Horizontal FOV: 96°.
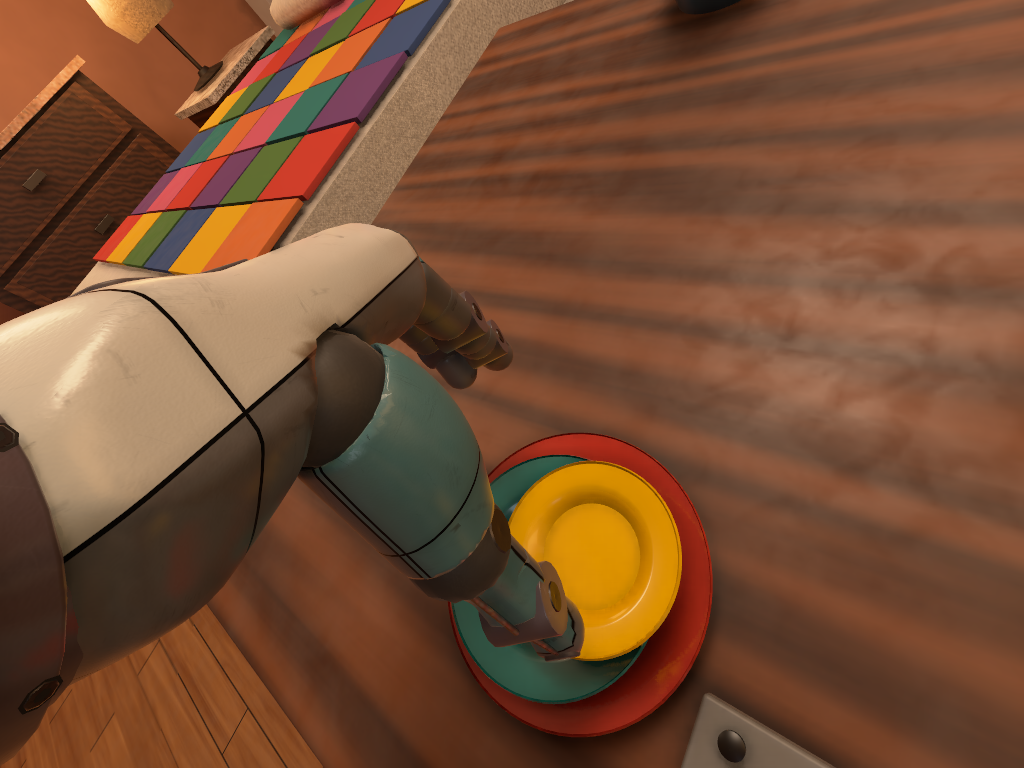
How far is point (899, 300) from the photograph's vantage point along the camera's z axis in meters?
0.240

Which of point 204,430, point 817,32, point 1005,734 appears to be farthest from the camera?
point 817,32

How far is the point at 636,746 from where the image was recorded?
207 millimetres

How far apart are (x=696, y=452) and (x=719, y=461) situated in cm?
1.3

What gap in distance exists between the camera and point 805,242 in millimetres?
281

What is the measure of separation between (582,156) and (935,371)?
0.328 metres

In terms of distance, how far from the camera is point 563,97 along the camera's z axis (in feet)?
1.634

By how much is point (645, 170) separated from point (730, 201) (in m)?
0.087

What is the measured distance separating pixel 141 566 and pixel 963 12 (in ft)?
1.640

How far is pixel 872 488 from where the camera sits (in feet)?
0.685

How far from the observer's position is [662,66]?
43.6 centimetres

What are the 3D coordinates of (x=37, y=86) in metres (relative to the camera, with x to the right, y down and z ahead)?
(-3.178, -1.992, 3.074)

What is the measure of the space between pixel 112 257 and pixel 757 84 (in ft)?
7.601

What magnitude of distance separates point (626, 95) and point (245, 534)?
19.71 inches

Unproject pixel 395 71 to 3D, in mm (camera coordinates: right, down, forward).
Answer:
(-309, -828, 1216)

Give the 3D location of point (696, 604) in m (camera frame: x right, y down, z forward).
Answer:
(0.084, 0.100, 0.208)

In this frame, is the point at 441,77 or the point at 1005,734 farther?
the point at 441,77

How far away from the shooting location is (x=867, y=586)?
7.64 inches

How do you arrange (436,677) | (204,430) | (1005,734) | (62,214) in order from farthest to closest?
1. (62,214)
2. (436,677)
3. (1005,734)
4. (204,430)

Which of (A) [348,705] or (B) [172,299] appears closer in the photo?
(B) [172,299]

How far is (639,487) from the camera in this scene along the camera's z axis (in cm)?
21.5

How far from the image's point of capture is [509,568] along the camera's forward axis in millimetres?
135
